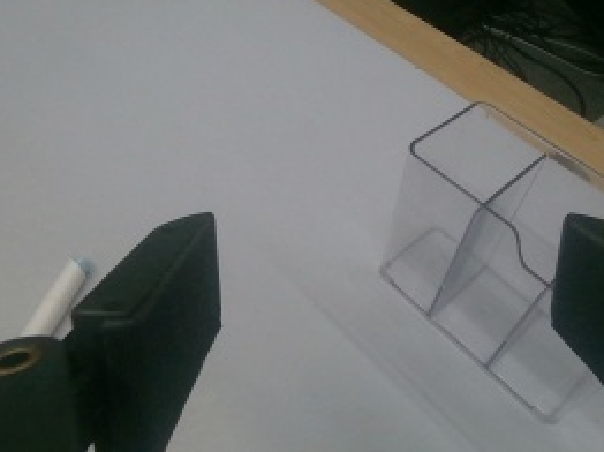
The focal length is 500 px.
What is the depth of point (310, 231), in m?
0.322
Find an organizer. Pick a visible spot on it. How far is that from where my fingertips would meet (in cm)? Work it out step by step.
Where the fingertips would meet: pixel (371, 241), depth ≈ 11.2 cm
Organizer: pixel (496, 229), depth ≈ 21.3 cm
Forward = object depth - fingertip depth = 21.3 - 11.2 = 10.1 cm
Right of the fingertips ≈ 6.1 cm
Down from the fingertips ≈ 0.1 cm
Straight-line distance = √(forward² + right² + down²) = √(10.1² + 6.1² + 0.1²) = 11.8 cm
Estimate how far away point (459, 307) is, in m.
0.292
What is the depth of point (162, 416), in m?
0.071
